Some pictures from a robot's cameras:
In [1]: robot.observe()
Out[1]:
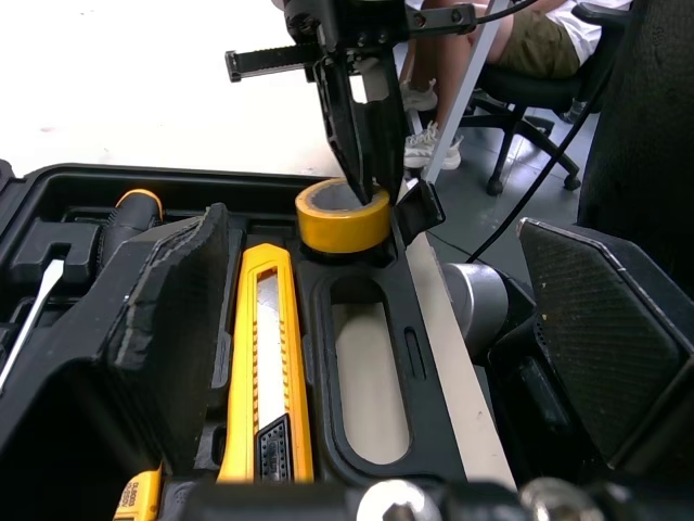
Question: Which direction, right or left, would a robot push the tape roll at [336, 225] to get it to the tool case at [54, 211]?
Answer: left

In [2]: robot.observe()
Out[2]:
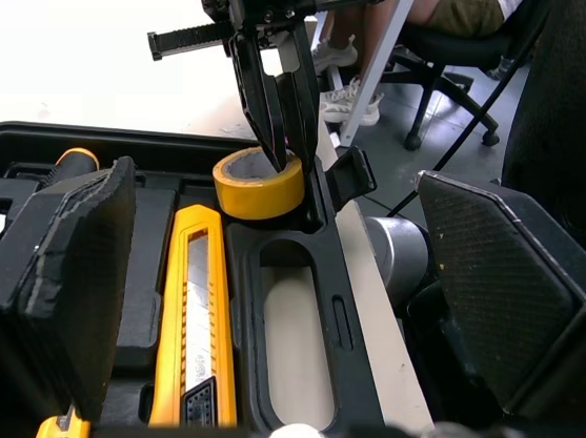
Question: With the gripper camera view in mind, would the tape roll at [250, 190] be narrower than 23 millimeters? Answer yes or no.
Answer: no

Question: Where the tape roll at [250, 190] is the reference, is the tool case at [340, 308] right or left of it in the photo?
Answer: right

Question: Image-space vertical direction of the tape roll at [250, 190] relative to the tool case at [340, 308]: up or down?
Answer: up

